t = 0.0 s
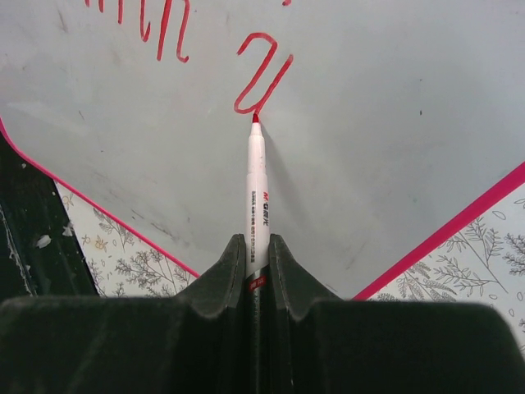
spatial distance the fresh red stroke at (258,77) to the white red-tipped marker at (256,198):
5.6 cm.
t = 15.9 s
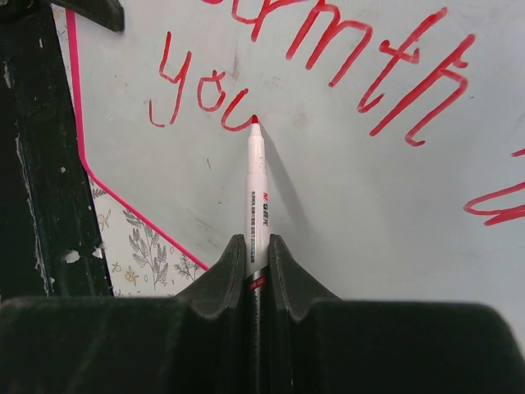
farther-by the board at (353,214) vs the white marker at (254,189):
2.1 cm.
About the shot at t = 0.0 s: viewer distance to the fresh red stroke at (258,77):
14.6 cm.
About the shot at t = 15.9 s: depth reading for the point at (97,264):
31.6 cm.
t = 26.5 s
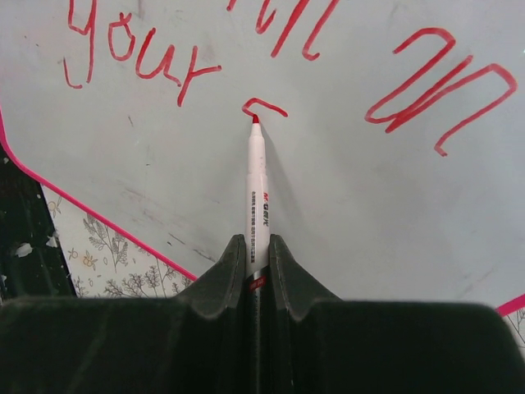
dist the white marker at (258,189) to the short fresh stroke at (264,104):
4.5 cm.
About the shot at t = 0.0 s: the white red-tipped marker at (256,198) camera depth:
13.4 cm.
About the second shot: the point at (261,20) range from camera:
13.1 cm.
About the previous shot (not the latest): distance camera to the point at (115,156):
24.3 cm.
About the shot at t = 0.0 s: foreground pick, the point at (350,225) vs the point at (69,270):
The point at (350,225).
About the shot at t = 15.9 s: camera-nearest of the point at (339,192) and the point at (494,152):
The point at (494,152).
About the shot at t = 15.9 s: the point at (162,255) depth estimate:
30.3 cm.
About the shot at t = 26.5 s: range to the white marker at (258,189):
13.7 cm.
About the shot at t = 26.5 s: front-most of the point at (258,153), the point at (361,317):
The point at (361,317).
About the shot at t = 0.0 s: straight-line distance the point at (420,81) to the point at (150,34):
12.8 cm.
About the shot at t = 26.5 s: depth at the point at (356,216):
16.7 cm.
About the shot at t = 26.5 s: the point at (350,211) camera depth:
16.7 cm.
